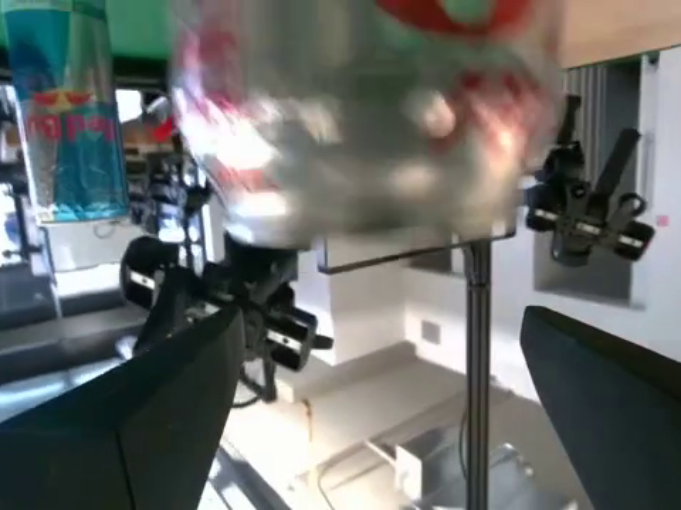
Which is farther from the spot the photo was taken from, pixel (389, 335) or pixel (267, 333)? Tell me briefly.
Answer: The more distant is pixel (389, 335).
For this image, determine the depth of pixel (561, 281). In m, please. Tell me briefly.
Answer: 3.40m or so.
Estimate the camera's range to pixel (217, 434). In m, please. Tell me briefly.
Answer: About 0.09m from the camera.
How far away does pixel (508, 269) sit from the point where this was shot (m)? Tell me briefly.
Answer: Estimated at 3.69m.
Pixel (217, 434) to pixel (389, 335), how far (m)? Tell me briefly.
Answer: Close to 4.70m.
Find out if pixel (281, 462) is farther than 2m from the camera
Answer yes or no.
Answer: yes
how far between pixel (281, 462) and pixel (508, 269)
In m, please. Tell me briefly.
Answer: approx 2.23m
